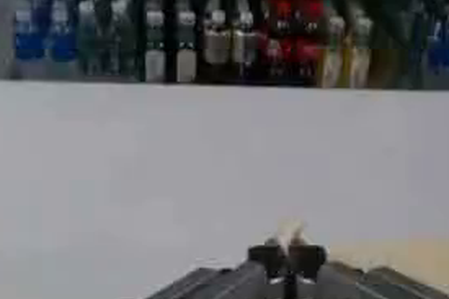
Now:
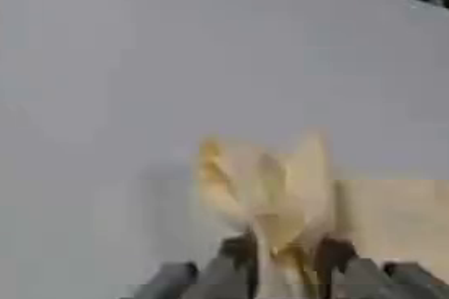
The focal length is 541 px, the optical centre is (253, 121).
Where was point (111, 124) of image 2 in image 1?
out of view
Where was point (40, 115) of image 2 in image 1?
out of view
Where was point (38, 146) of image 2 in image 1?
out of view
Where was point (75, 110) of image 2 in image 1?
out of view
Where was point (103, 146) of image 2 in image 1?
out of view
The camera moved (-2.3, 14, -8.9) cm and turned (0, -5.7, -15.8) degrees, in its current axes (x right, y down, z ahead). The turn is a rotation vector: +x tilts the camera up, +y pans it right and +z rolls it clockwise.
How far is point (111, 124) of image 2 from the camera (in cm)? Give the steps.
Match in image 1: out of view, so can't triangulate
Estimated depth ≈ 27.9 cm
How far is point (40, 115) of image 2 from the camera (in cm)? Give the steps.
Match in image 1: out of view, so can't triangulate
Estimated depth ≈ 27.0 cm
